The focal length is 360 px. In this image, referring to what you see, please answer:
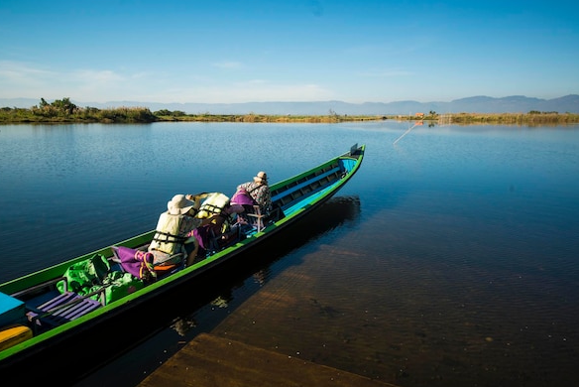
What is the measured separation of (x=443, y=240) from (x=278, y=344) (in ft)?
26.2

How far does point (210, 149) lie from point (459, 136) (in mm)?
35269

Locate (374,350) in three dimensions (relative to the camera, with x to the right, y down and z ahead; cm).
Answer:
(156, 290, 661)

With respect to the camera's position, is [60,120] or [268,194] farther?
[60,120]

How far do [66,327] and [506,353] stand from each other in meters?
7.60

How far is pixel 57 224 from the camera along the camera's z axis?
12363 millimetres

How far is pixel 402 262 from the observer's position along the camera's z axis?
34.6 ft

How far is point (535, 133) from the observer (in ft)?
171

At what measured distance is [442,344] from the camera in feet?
22.5

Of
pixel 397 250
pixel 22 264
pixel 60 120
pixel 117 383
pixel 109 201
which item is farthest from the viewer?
pixel 60 120

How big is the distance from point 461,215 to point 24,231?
16364 millimetres

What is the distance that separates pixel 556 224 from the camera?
1395cm

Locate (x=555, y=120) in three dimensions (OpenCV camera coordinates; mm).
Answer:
(56652, -15507, 76839)

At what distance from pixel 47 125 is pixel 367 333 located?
62361mm

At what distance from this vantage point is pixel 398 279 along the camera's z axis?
9.50 metres

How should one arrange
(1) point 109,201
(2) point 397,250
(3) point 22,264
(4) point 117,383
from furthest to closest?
(1) point 109,201
(2) point 397,250
(3) point 22,264
(4) point 117,383

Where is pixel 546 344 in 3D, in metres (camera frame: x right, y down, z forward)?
(4.94, 2.90, 6.95)

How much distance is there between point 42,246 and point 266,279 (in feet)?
22.8

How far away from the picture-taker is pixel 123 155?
27665mm

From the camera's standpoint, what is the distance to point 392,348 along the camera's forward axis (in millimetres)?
6682

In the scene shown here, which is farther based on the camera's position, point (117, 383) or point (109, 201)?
point (109, 201)

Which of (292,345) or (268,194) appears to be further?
(268,194)

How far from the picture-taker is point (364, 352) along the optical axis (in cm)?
654
